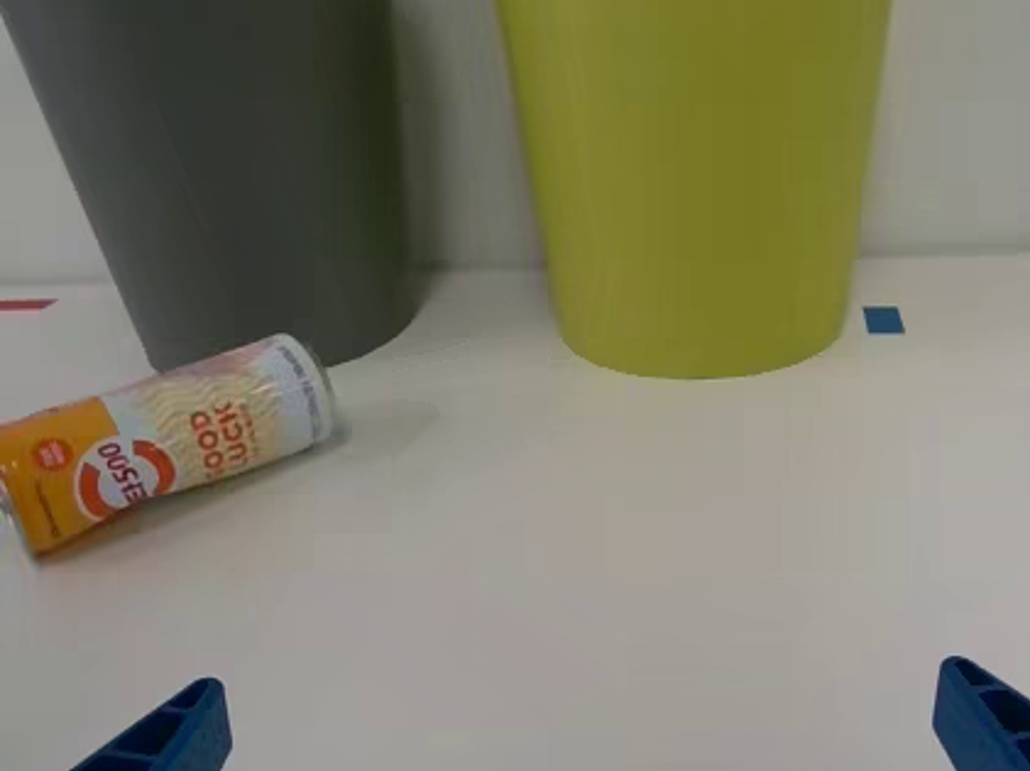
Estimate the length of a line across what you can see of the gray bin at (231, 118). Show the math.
Actual size ≈ 16.4 cm
Edges: (58, 143), (397, 122)
Size in pixels = sqrt((397 - 58)^2 + (143 - 122)^2) = 340 px
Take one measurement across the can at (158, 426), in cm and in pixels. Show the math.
Actual size ≈ 4.9 cm
Edges: (142, 379), (180, 491)
Size in pixels = sqrt((180 - 142)^2 + (491 - 379)^2) = 118 px
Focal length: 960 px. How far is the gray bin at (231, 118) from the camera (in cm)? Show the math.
Depth = focal length * actual size / size in pixels = 960 * 16.4 / 340 = 46.3 cm
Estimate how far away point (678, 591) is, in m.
0.33
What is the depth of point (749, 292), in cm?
44.8
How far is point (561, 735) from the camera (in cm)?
27.3
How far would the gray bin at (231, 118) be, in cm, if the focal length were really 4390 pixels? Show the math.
Depth = focal length * actual size / size in pixels = 4390 * 16.4 / 340 = 211.8 cm
